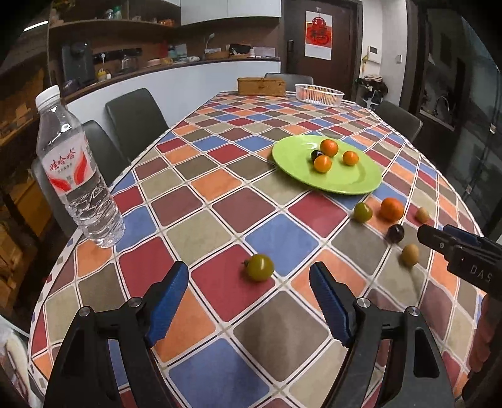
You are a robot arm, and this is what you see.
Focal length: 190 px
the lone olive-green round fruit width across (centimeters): 3.0
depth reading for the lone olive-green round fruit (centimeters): 18.2
